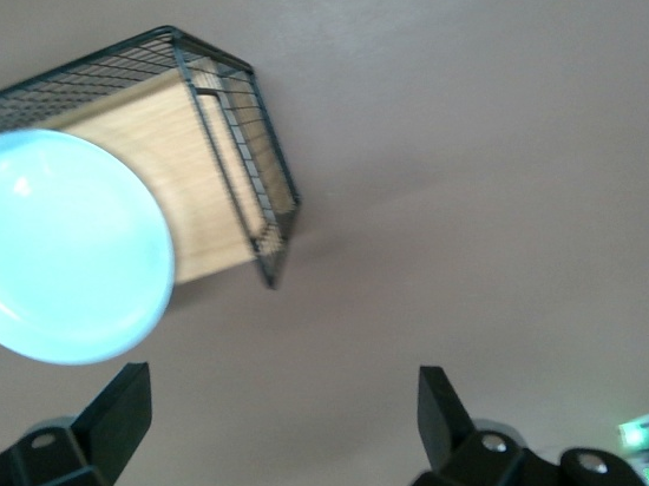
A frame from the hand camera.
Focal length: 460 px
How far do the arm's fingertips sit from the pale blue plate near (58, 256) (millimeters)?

approximately 279 mm

